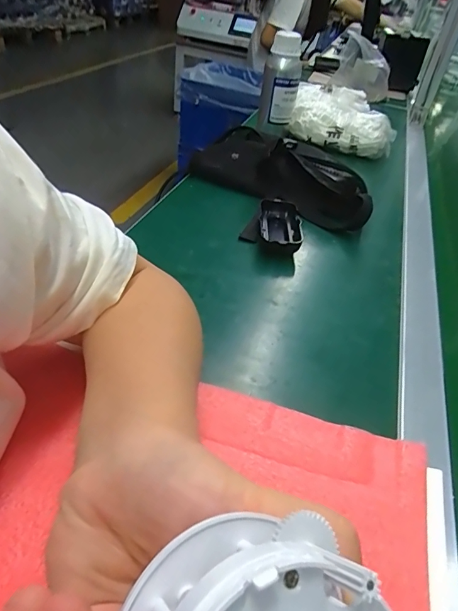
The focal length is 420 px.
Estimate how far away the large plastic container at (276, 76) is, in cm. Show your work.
Edges: (291, 31), (271, 135)
Actual span: about 22.2 cm
Apparent span = sqrt((291 - 271)^2 + (135 - 31)^2) = 106 px
Distance from the camera = focal length * actual span / apparent span = 420 * 22.2 / 106 = 88.0 cm
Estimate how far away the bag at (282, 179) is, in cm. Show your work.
Edges: (194, 152), (367, 221)
Actual span: about 29.8 cm
Apparent span = sqrt((367 - 194)^2 + (221 - 152)^2) = 186 px
Distance from the camera = focal length * actual span / apparent span = 420 * 29.8 / 186 = 67.3 cm
